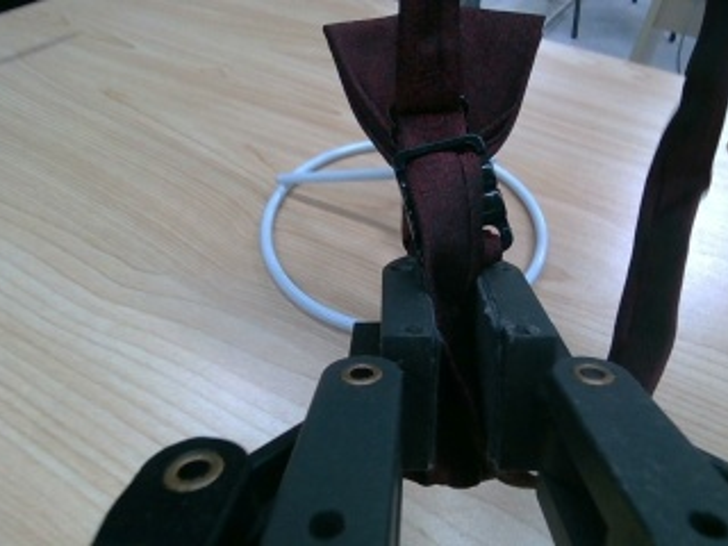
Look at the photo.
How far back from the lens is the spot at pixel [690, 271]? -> 21.8 centimetres.
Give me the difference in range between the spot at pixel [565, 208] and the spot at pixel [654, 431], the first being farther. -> 19.1 centimetres.
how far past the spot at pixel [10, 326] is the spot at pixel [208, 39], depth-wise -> 17.7 centimetres.
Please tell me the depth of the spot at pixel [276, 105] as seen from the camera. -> 31.7 centimetres.
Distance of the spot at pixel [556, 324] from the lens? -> 20.1 centimetres.
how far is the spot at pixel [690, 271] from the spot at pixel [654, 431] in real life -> 20.0 centimetres.
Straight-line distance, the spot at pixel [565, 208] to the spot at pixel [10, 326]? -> 25.3 centimetres.
